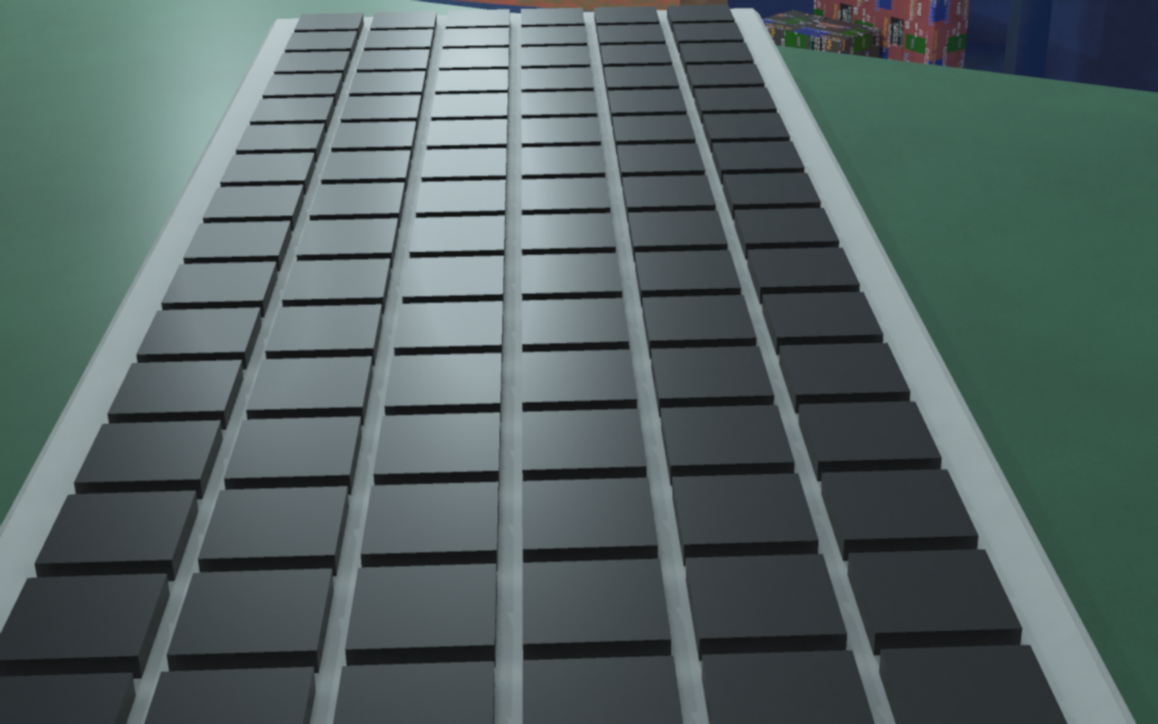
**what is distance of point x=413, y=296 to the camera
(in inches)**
10.4

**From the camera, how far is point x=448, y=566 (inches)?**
7.6

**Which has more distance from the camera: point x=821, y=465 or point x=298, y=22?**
point x=298, y=22

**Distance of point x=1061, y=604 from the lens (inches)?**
7.4

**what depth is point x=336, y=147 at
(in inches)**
13.0

